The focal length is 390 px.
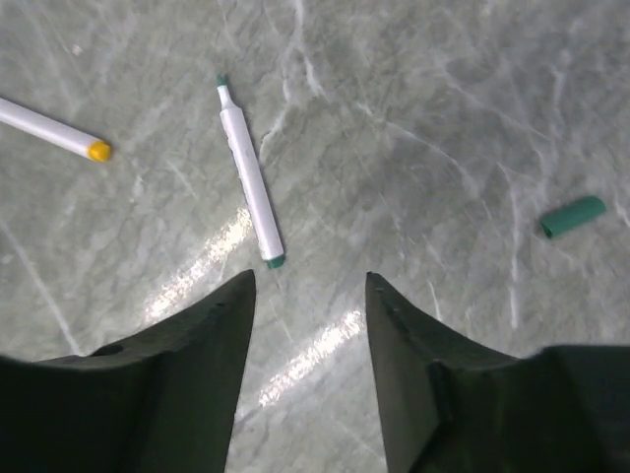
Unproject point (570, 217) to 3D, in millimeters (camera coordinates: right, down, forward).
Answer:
(136, -9, 210)

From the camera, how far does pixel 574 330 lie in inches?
8.87

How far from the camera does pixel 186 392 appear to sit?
0.077m

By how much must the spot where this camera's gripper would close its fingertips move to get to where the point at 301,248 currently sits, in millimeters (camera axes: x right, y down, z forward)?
(-7, -10, 82)

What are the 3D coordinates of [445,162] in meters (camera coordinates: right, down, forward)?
(0.068, -0.040, 0.214)

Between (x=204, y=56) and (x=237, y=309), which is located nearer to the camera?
(x=237, y=309)

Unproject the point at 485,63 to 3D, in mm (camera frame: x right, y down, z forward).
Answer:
(86, -91, 203)

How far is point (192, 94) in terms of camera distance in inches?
8.65

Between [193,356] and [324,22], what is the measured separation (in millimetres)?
190

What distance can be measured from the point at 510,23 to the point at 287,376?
239 mm

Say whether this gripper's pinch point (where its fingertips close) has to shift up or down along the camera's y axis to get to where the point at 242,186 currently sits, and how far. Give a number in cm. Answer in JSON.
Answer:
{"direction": "up", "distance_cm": 4.6}

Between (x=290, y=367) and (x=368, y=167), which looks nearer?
(x=368, y=167)

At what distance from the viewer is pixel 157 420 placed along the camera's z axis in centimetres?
6.3

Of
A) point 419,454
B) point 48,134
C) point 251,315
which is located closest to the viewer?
point 419,454

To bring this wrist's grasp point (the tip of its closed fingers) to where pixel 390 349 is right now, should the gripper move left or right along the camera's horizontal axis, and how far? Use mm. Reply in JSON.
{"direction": "right", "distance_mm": 22}

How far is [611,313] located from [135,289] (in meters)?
0.288

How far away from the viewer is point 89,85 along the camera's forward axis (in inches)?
8.82

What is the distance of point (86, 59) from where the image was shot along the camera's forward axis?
0.727ft

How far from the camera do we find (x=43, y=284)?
25.1 centimetres

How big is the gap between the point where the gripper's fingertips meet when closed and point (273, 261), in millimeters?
79

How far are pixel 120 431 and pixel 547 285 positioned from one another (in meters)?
0.229

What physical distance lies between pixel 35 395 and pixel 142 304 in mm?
224

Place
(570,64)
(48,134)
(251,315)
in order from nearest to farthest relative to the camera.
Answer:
(251,315), (570,64), (48,134)

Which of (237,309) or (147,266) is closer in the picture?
(237,309)

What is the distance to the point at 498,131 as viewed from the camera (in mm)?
209

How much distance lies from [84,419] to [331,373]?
0.208 meters

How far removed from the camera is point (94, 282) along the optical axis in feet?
0.811
